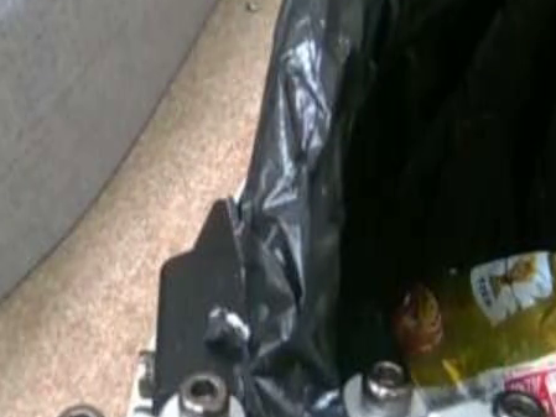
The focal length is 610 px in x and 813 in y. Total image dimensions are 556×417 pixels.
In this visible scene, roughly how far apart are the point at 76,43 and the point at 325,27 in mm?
341

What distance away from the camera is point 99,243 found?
18.47 inches

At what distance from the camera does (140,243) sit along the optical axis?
467 mm

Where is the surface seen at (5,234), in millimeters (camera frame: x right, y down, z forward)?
(-200, 14, 416)

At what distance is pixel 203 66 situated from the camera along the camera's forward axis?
559 millimetres

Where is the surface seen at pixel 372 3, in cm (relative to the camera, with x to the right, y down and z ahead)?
(1.9, -3.2, 13.1)

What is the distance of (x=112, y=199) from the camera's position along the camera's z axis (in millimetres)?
490

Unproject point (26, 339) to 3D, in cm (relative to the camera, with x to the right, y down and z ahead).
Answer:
(-18.9, 7.4, 42.8)

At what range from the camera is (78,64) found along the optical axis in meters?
0.432

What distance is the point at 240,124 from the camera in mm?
521

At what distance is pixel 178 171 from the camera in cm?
50.0

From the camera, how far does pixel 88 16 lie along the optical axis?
429mm

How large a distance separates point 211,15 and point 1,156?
0.261 meters

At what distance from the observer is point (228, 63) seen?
0.558 m
